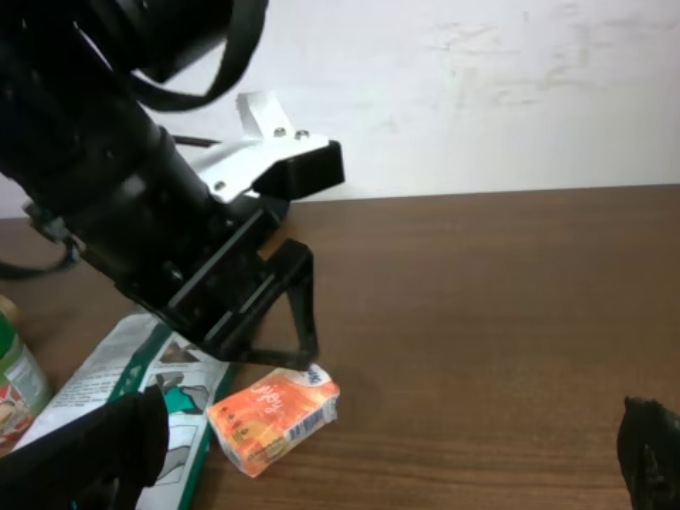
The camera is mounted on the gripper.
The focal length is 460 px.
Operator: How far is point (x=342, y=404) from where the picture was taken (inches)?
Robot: Roughly 12.7 in.
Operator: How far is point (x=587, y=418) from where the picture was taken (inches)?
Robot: Roughly 10.9 in.
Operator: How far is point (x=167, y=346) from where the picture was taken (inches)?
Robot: Roughly 15.0 in.
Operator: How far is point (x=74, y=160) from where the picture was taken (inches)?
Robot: Roughly 7.0 in.
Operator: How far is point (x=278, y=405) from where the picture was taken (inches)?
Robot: Roughly 11.6 in.
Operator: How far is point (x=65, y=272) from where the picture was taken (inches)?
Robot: Roughly 22.8 in.
